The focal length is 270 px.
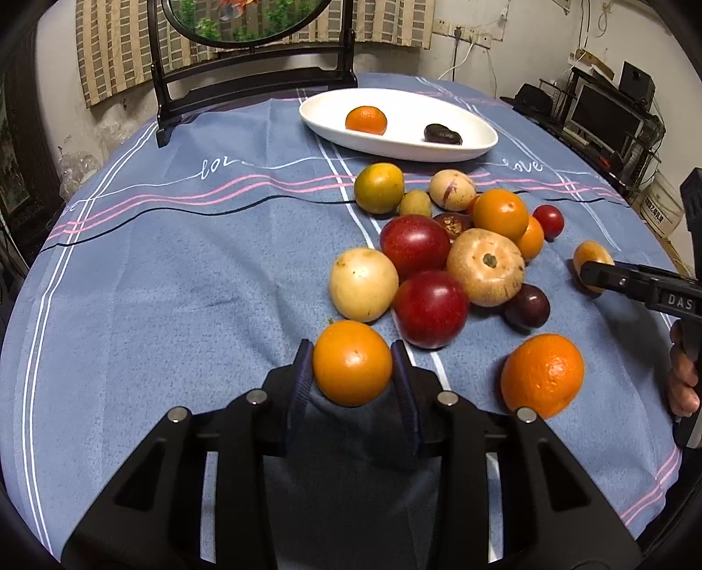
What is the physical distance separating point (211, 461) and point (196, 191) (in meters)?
0.222

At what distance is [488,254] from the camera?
0.429 ft

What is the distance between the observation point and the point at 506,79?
0.948 metres

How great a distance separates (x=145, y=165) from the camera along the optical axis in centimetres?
26.0

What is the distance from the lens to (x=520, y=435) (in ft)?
0.177

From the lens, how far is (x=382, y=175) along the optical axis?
18.3 centimetres

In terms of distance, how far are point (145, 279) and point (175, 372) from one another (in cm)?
7.9

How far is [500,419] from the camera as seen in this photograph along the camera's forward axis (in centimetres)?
6.7

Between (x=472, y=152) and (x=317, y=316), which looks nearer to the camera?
(x=317, y=316)

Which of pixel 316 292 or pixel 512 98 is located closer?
pixel 316 292

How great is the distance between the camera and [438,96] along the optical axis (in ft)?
1.425

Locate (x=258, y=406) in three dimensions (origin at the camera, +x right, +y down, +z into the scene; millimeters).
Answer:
(-28, 39, 71)

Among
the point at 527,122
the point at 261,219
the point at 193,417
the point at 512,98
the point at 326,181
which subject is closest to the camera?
the point at 193,417

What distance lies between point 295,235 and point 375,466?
15.0 centimetres

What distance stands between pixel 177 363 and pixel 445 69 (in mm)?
1391

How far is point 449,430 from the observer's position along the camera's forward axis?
6.3 cm

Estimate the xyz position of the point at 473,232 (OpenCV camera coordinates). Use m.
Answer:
(0.068, -0.025, 0.137)
